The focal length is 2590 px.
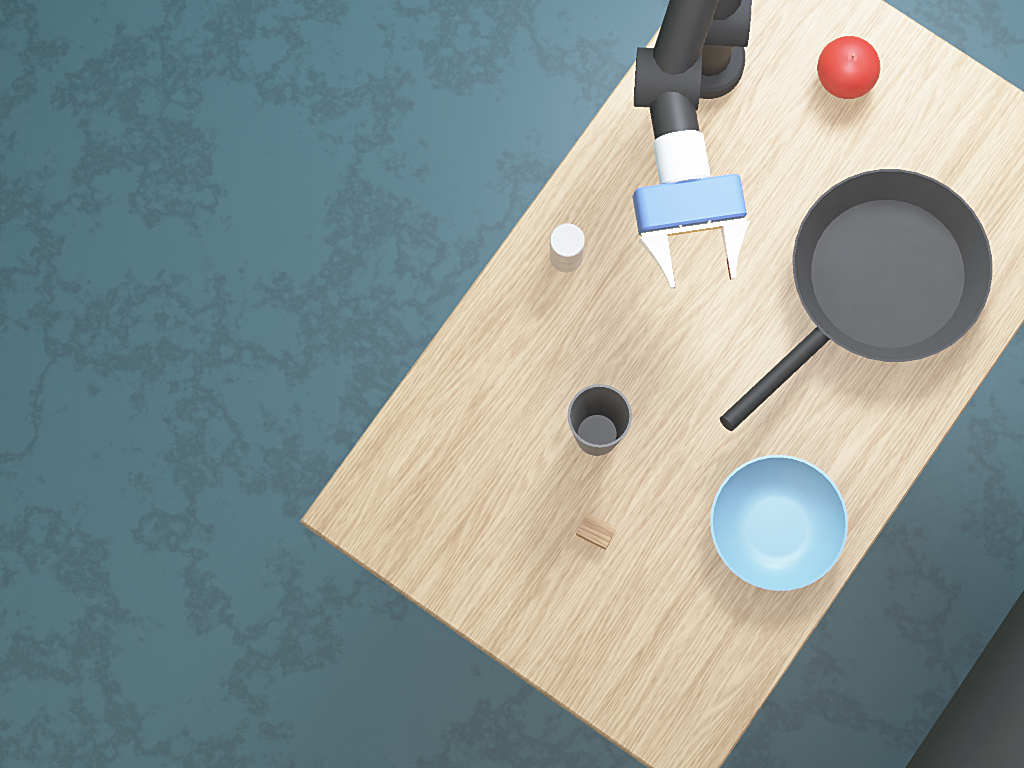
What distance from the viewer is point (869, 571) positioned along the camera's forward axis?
374.9cm

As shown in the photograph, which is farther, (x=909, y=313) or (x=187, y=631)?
(x=187, y=631)

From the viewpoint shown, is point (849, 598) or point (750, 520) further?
point (849, 598)

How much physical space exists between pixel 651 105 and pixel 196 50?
113.7 centimetres

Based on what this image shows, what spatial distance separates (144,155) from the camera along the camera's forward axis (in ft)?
12.755

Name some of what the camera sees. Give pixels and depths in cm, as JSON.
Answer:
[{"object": "bowl", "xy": [779, 522], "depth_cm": 308.0}, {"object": "cylinder", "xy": [566, 247], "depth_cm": 308.0}]

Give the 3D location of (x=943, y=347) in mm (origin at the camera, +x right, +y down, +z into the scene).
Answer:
(513, -43, 3082)

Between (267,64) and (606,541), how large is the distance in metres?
1.187

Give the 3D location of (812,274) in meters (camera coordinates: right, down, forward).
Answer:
(0.365, -0.133, 3.145)

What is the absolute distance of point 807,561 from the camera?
3064 millimetres

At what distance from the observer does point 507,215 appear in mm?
3865

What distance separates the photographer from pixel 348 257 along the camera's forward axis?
385.2cm

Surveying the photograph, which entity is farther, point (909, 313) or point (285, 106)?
point (285, 106)

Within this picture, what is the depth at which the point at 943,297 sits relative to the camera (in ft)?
10.294

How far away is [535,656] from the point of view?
3051 mm

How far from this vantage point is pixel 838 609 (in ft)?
12.262

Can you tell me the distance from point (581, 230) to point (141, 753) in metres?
1.120

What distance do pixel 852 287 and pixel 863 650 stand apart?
2.540ft
